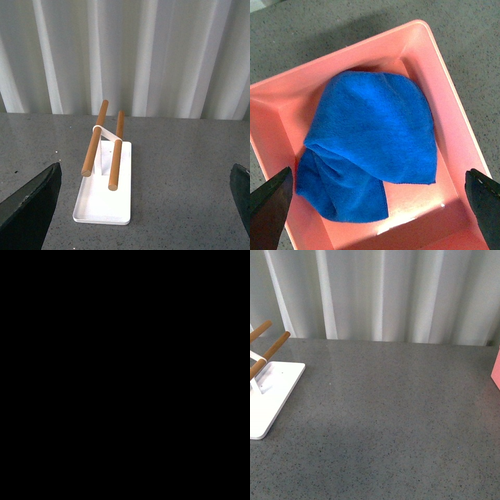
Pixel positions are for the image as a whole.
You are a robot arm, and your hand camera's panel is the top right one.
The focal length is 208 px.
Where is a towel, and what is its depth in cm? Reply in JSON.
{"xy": [371, 148], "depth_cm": 27.7}
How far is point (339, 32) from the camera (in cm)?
34.0
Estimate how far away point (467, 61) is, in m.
0.343
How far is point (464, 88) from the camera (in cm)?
33.9
